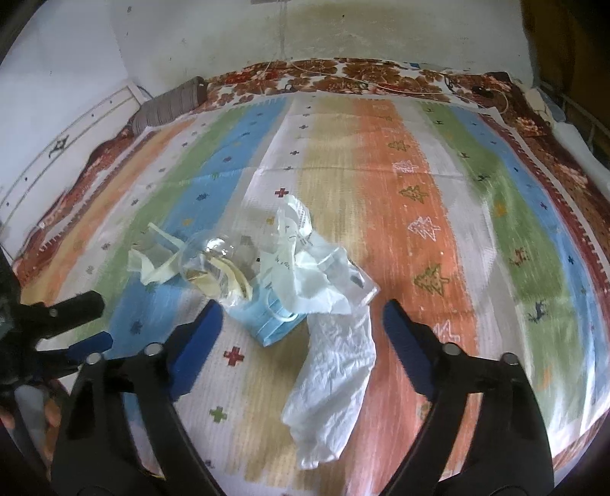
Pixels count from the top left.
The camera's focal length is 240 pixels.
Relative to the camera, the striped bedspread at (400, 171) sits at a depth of 33 cm.
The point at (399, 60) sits 69 cm from the camera.
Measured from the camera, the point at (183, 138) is 58 cm away.
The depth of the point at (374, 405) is 15 cm.
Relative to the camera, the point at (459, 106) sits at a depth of 53 cm.
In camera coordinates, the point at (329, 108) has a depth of 54 cm.
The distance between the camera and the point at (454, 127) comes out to 44 cm.
